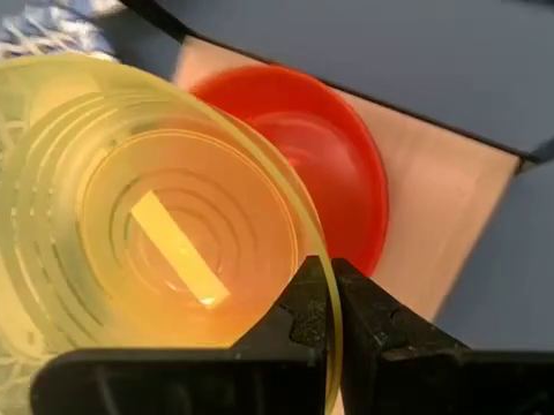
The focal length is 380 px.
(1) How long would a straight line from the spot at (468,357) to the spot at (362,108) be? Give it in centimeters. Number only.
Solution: 16.6
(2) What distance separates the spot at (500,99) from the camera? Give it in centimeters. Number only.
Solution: 19.5
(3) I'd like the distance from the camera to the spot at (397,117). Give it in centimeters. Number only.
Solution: 17.9
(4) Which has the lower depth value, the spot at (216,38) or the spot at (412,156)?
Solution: spot at (412,156)
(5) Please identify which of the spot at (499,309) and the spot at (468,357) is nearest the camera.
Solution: spot at (468,357)
